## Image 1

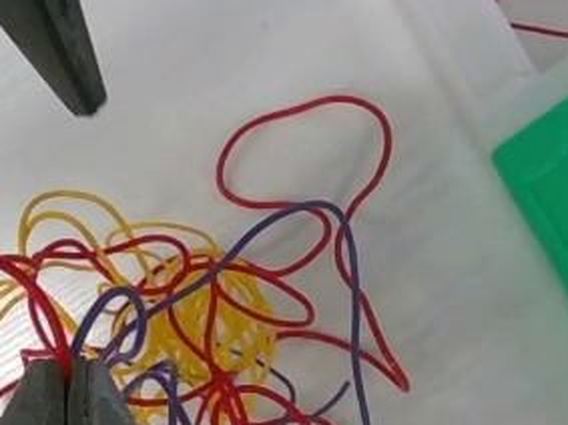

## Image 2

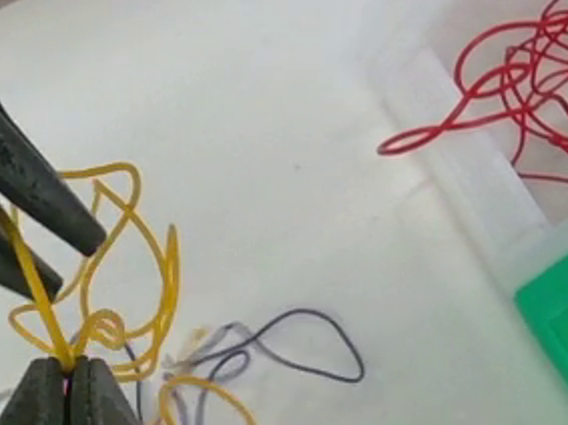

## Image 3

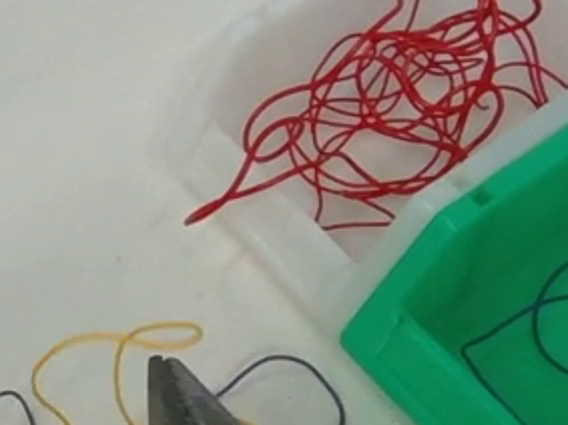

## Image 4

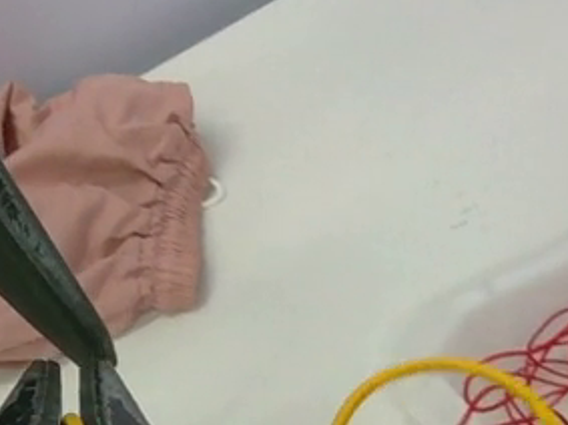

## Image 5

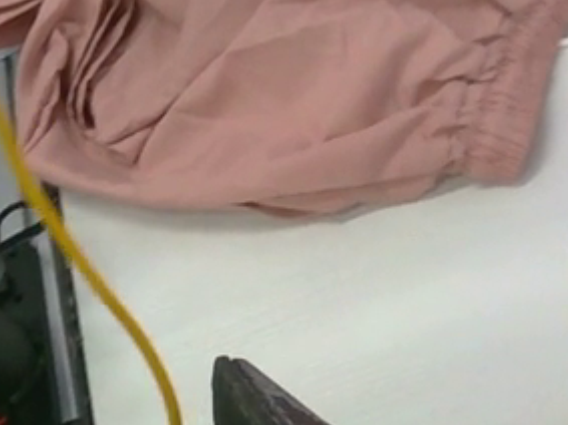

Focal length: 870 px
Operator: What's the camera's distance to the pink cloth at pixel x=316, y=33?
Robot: The depth is 549 millimeters.
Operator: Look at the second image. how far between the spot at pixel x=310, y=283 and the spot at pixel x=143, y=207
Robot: About 88 millimeters, straight-line.
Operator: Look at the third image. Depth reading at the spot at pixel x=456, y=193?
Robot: Estimated at 330 millimeters.
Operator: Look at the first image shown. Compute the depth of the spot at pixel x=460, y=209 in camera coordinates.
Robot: Somewhere near 349 millimeters.
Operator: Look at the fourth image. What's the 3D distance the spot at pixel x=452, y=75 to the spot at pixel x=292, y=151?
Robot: They're about 141 millimeters apart.
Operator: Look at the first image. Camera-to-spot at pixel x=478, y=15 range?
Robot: It's about 319 millimeters away.
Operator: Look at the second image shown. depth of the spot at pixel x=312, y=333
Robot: Roughly 389 millimeters.
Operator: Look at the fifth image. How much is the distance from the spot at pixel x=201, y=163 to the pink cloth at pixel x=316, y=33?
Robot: They're about 104 millimeters apart.
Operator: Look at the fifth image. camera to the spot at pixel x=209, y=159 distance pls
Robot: Somewhere near 562 millimeters.
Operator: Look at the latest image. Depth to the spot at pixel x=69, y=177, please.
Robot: The depth is 592 millimeters.
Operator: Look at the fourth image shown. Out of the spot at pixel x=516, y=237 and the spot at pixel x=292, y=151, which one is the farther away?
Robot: That would be the spot at pixel x=292, y=151.
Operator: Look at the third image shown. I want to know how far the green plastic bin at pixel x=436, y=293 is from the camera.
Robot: It's roughly 347 millimeters from the lens.
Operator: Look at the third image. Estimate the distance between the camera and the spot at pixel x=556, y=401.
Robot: Estimated at 363 millimeters.
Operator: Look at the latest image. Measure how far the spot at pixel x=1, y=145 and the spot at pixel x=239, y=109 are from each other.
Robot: It comes to 214 millimeters.
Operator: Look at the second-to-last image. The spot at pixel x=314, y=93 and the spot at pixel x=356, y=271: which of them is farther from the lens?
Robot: Probably the spot at pixel x=314, y=93.
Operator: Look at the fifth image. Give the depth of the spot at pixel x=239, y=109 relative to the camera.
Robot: Close to 574 millimeters.
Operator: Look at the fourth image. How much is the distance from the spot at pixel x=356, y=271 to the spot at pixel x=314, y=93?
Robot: About 205 millimeters, straight-line.
